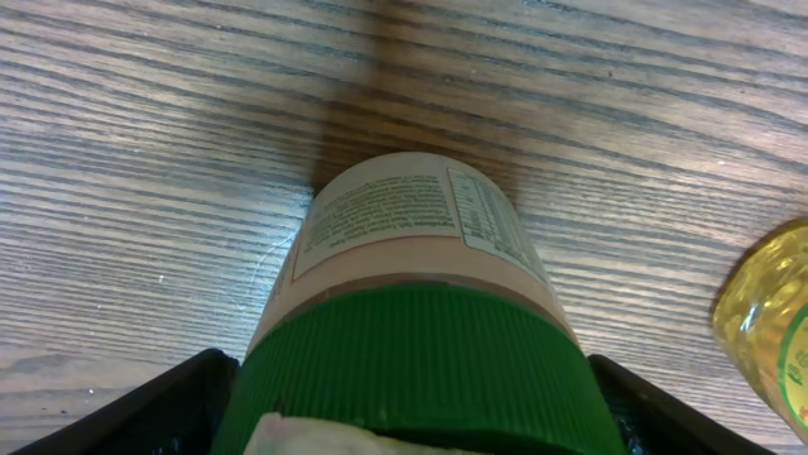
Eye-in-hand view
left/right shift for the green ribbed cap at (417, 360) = Right: 0.3 cm
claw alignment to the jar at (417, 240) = Right: 0.3 cm, up: 3.5 cm
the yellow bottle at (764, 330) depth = 12.4 cm
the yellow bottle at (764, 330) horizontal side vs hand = Right
